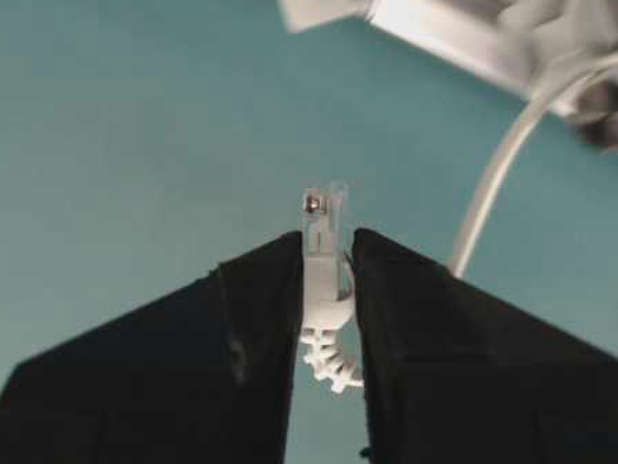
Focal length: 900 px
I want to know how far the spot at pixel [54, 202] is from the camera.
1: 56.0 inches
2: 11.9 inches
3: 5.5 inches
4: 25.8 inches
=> 2
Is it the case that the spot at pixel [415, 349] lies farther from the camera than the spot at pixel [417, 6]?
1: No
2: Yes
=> 1
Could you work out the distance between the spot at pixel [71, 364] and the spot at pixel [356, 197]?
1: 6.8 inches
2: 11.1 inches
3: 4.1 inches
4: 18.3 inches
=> 1
